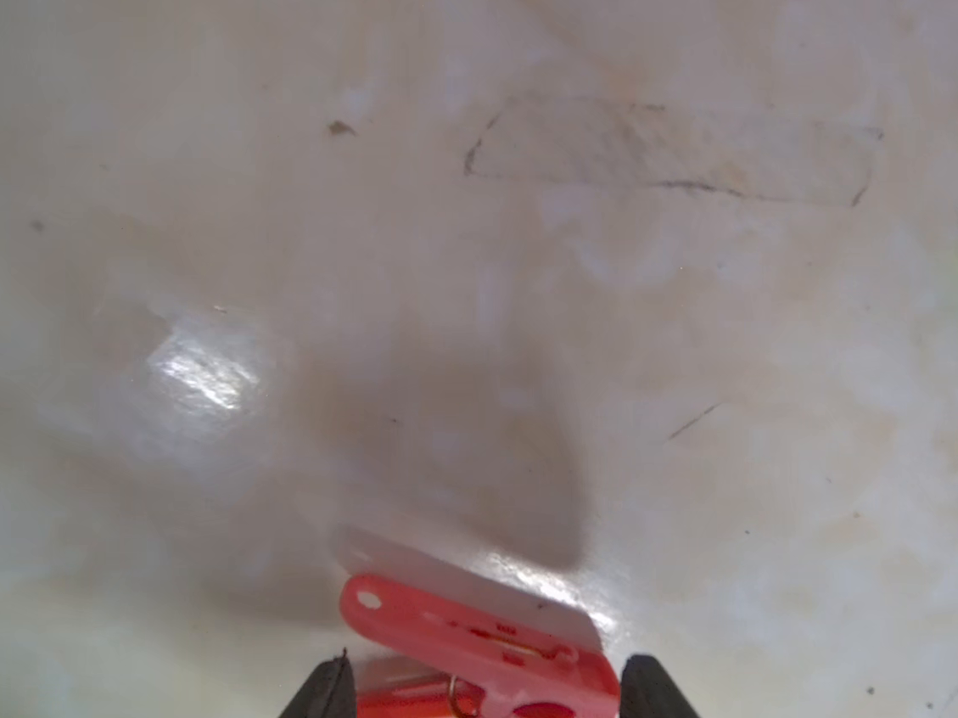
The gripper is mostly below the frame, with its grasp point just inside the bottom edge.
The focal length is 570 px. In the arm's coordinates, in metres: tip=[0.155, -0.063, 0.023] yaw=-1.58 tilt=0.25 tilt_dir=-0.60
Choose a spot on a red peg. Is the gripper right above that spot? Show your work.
Red peg: at (407, 616)
Spot straight below the gripper: (472, 682)
Gap right in the image ≈ -0.010 m
Gap up in the image ≈ 0.011 m
Image right, in the arm's axes = (cos(yaw), sin(yaw)) = (cos(-1.58), sin(-1.58)) = (-0.009, -1.000)
Image up, in the arm's axes = (-sin(yaw), cos(yaw)) = (1.000, -0.009)
Move = gap right × image right + gap up × image up = -0.010 × (-0.009, -1.000) + 0.011 × (1.000, -0.009) = (0.011, 0.010) m
Target = tip + move = (0.155, -0.063) + (0.011, 0.010) = (0.166, -0.053) m
Length of the move = √(0.011² + 0.010²) = 0.015 m
Lined up (within 0.02 m)? 0.015 < 0.02, so yes
